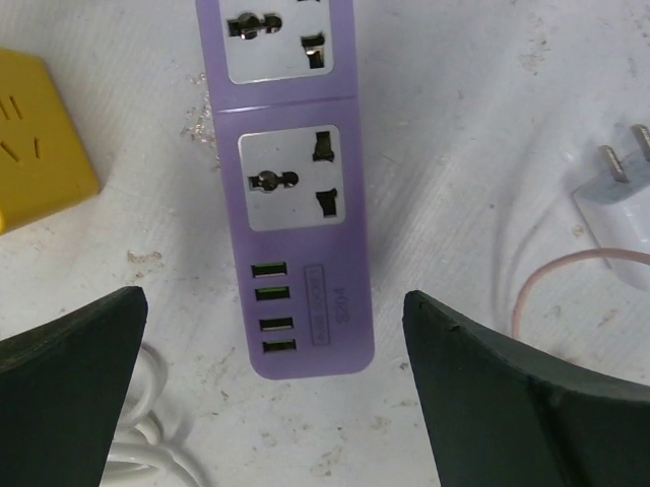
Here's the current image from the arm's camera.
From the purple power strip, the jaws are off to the left as seen in the photo.
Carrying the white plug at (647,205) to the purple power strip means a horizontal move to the left in the frame.
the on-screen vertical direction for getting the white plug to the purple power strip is down
